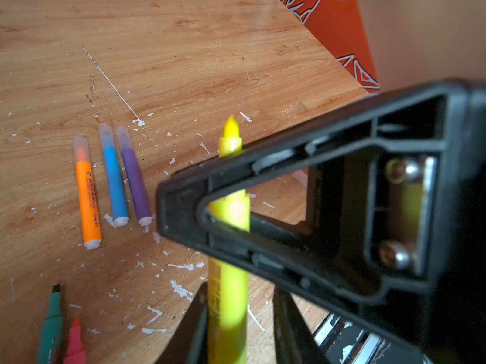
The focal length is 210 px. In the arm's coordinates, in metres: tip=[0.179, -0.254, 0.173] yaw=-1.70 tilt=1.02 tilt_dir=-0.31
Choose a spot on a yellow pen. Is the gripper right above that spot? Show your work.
Yellow pen: pixel (230, 144)
Going straight down, the gripper lands at: (237, 293)
Error right in the image ≈ -0.016 m
Error up in the image ≈ 0.039 m
Image right, in the arm's axes = (cos(yaw), sin(yaw)) = (cos(-1.70), sin(-1.70)) = (-0.129, -0.992)
Image up, in the arm's axes = (-sin(yaw), cos(yaw)) = (0.992, -0.129)
Move = error right × image right + error up × image up = -0.016 × (-0.129, -0.992) + 0.039 × (0.992, -0.129) = (0.041, 0.011) m
Target = tip + move = (0.179, -0.254) + (0.041, 0.011) = (0.220, -0.243) m
Length of the move = √(0.041² + 0.011²) = 0.042 m
Lined up (within 0.02 m)? 0.042 ≥ 0.02, so no
